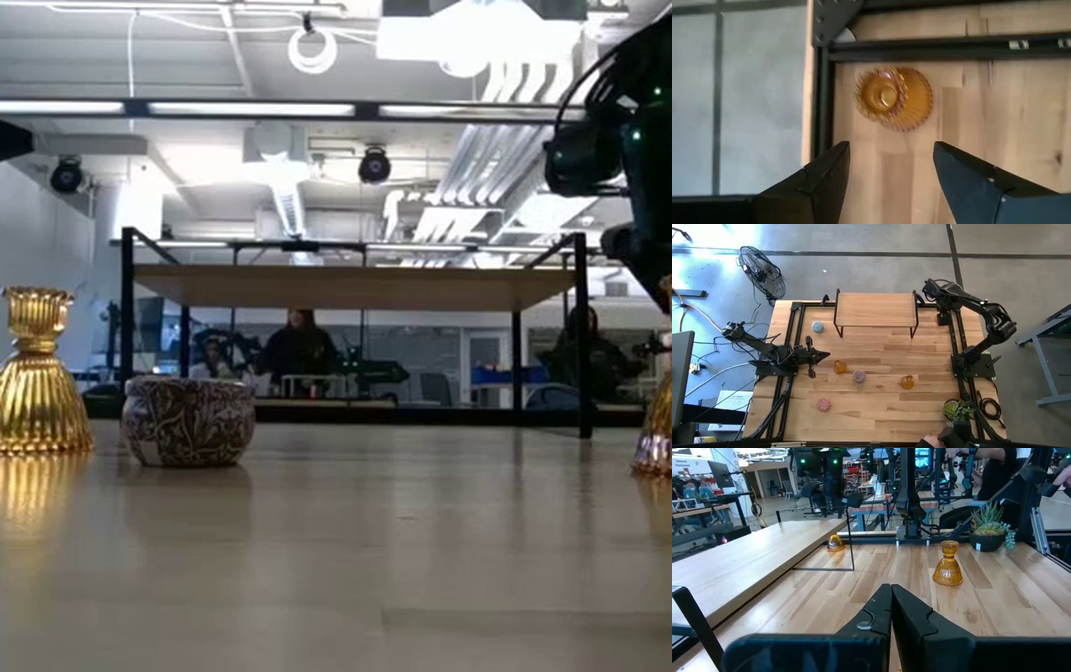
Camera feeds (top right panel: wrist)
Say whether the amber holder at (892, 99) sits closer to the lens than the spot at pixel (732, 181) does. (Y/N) Y
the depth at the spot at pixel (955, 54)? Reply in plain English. The distance between the lens and the spot at pixel (955, 54) is 19.7 cm.
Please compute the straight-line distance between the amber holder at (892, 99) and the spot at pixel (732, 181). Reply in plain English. The segment joining the amber holder at (892, 99) and the spot at pixel (732, 181) has a length of 163.0 cm.
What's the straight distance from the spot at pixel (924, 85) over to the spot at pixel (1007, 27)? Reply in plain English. Taking depth into account, the spot at pixel (924, 85) and the spot at pixel (1007, 27) are 9.5 cm apart.
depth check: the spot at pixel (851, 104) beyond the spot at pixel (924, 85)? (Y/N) Y
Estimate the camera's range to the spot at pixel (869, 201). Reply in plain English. In camera coordinates, the spot at pixel (869, 201) has a depth of 23.9 cm.
